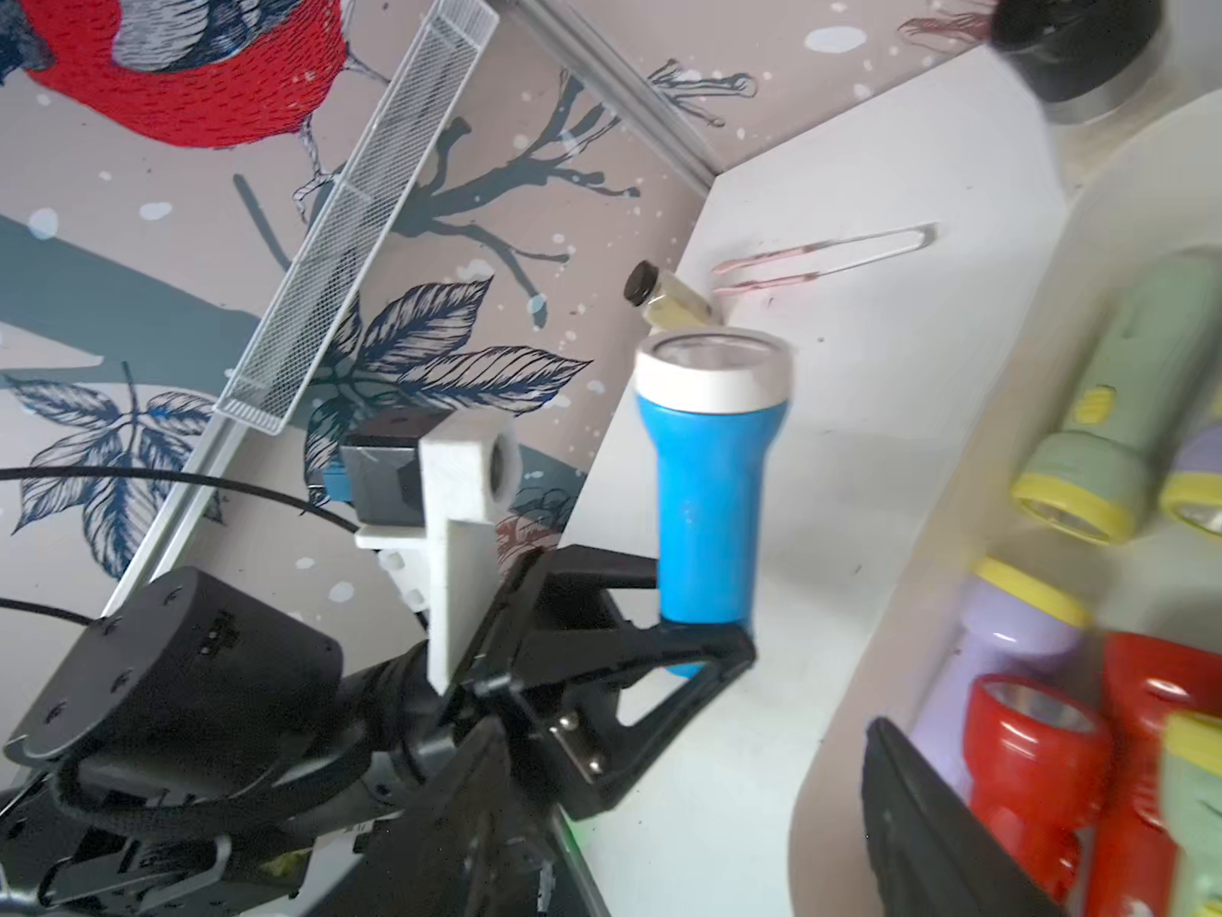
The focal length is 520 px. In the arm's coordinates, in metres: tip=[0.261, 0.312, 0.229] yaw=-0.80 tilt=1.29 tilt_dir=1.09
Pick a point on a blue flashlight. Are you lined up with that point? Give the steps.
Blue flashlight: at (712, 378)
Where the gripper would land if lowered straight down: (1026, 826)
Offset right in the image ≈ 0.010 m, ignoring height (the point only appears left of the landing spot because of the viewpoint)
Offset up in the image ≈ 0.082 m
Image right, in the arm's axes = (cos(yaw), sin(yaw)) = (cos(-0.80), sin(-0.80)) = (0.697, -0.717)
Image up, in the arm's axes = (-sin(yaw), cos(yaw)) = (0.717, 0.697)
Move = offset right × image right + offset up × image up = 0.010 × (0.697, -0.717) + 0.082 × (0.717, 0.697) = (0.066, 0.050) m
Goal = tip + move = (0.261, 0.312) + (0.066, 0.050) = (0.327, 0.362) m
Distance to move = √(0.066² + 0.050²) = 0.083 m
Lined up (within 0.02 m)? 0.083 ≥ 0.02, so no
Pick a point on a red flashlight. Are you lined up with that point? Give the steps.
Red flashlight: at (1036, 748)
Where the gripper would land if lowered straight down: (1026, 826)
Offset right in the image ≈ 0.015 m
Offset up in the image ≈ 0.019 m
Image right, in the arm's axes = (cos(yaw), sin(yaw)) = (cos(-0.80), sin(-0.80)) = (0.697, -0.717)
Image up, in the arm's axes = (-sin(yaw), cos(yaw)) = (0.717, 0.697)
Move = offset right × image right + offset up × image up = 0.015 × (0.697, -0.717) + 0.019 × (0.717, 0.697) = (0.024, 0.002) m
Goal = tip + move = (0.261, 0.312) + (0.024, 0.002) = (0.285, 0.314) m
Distance to move = √(0.024² + 0.002²) = 0.024 m
Lined up (within 0.02 m)? 0.024 ≥ 0.02, so no
